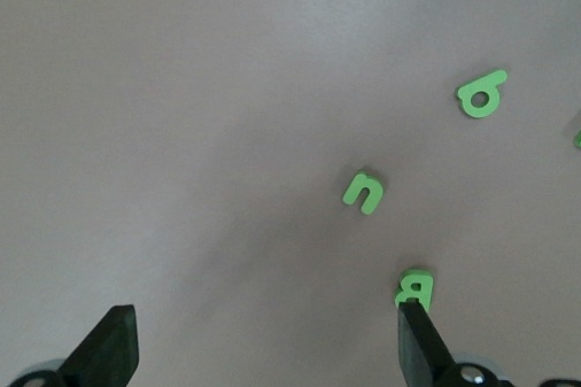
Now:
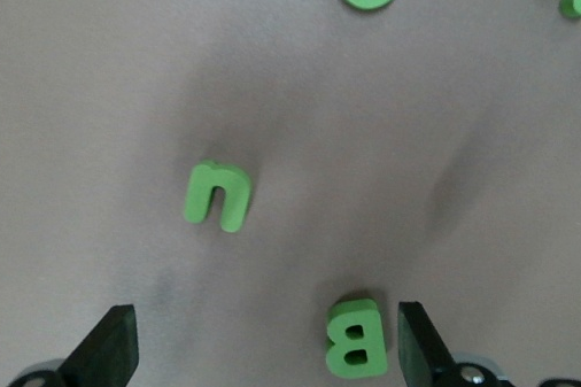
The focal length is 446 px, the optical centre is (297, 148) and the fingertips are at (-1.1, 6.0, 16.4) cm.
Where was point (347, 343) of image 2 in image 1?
[409, 292]
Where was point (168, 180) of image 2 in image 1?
[338, 176]
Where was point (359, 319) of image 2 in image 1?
[421, 280]
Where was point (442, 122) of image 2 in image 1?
[495, 183]
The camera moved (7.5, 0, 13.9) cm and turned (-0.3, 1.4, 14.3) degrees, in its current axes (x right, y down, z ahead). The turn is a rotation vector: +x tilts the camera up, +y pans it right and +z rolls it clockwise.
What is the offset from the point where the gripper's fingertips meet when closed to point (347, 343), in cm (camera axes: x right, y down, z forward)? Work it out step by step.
Match in image 1: (409, 292)
Lens distortion: small
With the camera's turn undone = (409, 292) rotated by (0.3, -1.4, -14.3) degrees = (429, 258)
Shift in y = 258 - 343 = -85 px
Pixels from centre = 258 - 148 = 110 px
Depth = (focal length * move down - pixels from centre * move ahead) / shift = (446 * 0 - 110 * 13.9) / (-85) = (0 - 1529) / (-85) = -1529 / (-85) = 18.0 cm
Right of the camera = (x - centre x) * depth / focal length = (347 - 297) * 18.0 / 446 = 2.0 cm
Down from the camera = (y - centre y) * depth / focal length = (343 - 148) * 18.0 / 446 = 7.9 cm
Offset = (right, down, depth) - fingertips = (2.0, 7.9, 18.0) - (-1.1, 6.0, 16.4) = (3.1, 1.9, 1.6) cm
Between the fingers? no
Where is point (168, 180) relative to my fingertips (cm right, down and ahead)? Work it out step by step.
Match in image 1: (338, 176)
Lens distortion: small
With the camera's turn undone = (338, 176) rotated by (0.3, -1.4, -14.3) degrees = (332, 164)
Shift in x = 332 - 168 = 164 px
Pixels from centre = 332 - 297 = 35 px
Depth = (focal length * move right - pixels from centre * move ahead) / shift = (446 * 7.5 - 35 * 13.9) / 164 = (3345 - 486.5) / 164 = 2858.5 / 164 = 17.4 cm
Right of the camera = (x - centre x) * depth / focal length = (168 - 297) * 17.4 / 446 = -5.0 cm
Down from the camera = (y - centre y) * depth / focal length = (180 - 148) * 17.4 / 446 = 1.2 cm
Offset = (right, down, depth) - fingertips = (-5.0, 1.2, 17.4) - (-1.1, 6.0, 16.4) = (-3.9, -4.8, 1.0) cm
Between the fingers? no
